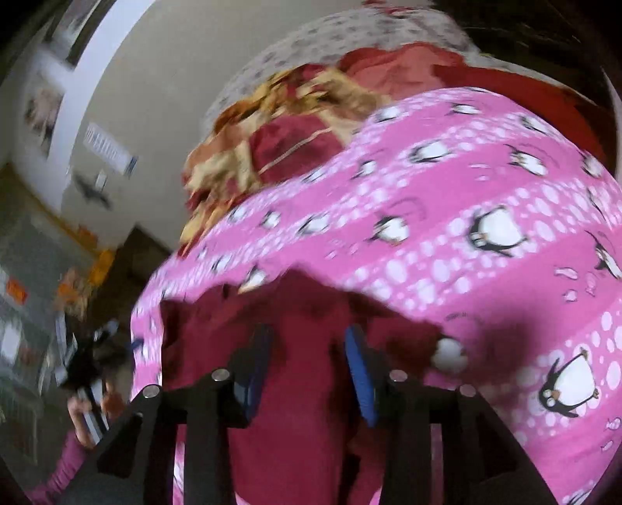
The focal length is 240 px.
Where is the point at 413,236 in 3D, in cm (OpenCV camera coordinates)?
(10.3, -3.0, 21.3)

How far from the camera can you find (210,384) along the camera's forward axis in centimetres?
7.0

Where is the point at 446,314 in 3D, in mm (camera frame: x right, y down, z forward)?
(118, 40, 174)

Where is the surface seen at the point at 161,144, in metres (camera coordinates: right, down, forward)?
(-0.874, -0.745, 1.102)

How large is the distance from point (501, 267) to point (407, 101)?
317 mm

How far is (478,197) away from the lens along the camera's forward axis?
17.0 centimetres

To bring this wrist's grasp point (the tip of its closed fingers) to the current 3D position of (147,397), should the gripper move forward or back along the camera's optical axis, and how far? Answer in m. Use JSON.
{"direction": "back", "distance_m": 0.071}

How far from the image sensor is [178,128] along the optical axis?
40.87 inches

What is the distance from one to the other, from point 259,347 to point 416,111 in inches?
14.91

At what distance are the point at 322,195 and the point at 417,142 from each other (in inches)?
6.88

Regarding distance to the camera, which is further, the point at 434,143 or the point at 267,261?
the point at 267,261

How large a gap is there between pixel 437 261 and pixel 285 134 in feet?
1.973

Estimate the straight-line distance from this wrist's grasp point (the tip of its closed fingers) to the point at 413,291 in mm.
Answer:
124

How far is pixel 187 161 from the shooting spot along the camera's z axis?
713 mm

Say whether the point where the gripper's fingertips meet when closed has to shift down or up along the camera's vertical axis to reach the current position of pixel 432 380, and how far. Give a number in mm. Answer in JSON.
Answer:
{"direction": "down", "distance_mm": 56}

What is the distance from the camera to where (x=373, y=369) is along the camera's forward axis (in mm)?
74

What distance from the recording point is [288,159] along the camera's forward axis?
65.4 centimetres

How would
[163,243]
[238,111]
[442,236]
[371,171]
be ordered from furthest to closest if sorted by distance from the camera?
[163,243] > [238,111] > [371,171] > [442,236]

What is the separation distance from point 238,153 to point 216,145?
0.252 ft

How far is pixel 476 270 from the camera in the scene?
15.7 cm

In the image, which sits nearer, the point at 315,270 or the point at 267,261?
the point at 315,270

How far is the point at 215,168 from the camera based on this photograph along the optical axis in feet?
2.160

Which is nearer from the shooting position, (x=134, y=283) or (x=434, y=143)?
(x=434, y=143)

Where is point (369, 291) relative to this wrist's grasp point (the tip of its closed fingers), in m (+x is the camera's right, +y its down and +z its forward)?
(0.062, -0.013, 0.105)

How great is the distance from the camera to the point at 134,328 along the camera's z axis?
0.561 metres

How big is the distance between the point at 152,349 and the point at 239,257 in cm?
38.3

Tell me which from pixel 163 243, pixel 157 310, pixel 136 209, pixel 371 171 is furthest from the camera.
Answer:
pixel 163 243
